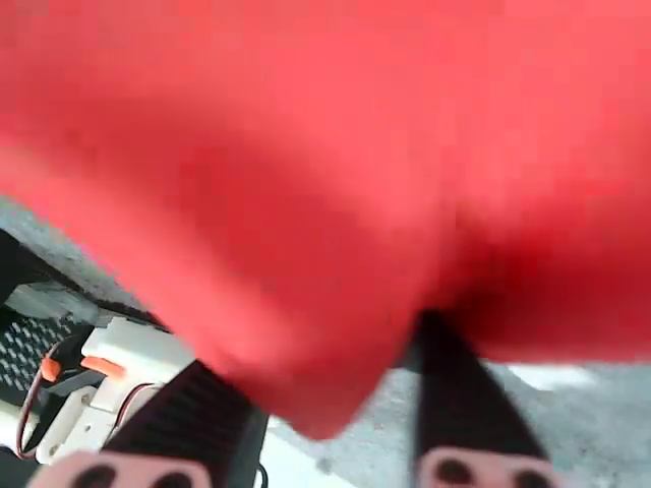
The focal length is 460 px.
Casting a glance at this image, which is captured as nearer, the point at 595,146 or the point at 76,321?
the point at 595,146

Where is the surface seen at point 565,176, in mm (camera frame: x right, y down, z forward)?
(39, -12, 78)

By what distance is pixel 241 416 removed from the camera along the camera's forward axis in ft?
0.30

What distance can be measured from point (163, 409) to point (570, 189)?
84 millimetres

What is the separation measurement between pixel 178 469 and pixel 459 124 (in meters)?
0.07

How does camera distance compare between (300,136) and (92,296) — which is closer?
(300,136)

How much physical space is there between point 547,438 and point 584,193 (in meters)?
0.14

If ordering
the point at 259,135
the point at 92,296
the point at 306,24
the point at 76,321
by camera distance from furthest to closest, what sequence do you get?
the point at 76,321 > the point at 92,296 > the point at 259,135 > the point at 306,24

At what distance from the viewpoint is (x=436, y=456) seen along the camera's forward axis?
75 millimetres

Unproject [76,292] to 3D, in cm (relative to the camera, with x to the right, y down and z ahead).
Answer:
(-11.8, 2.2, 21.1)

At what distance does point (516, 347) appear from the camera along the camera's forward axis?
4.45 inches

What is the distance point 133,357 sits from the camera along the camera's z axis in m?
0.21

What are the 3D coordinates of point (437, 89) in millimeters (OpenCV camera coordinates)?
(16, -24, 72)

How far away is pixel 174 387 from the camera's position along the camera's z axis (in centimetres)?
9.3

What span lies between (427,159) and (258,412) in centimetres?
6.4

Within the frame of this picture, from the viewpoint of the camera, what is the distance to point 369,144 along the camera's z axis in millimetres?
84

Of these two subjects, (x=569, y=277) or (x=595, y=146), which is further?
(x=569, y=277)

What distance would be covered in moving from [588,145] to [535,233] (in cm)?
2.2

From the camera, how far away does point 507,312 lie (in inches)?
4.16

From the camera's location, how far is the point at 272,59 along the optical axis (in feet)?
0.25

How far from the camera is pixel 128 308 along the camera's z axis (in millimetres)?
212

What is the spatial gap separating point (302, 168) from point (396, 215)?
0.02 metres

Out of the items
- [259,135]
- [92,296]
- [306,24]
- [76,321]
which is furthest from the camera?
[76,321]
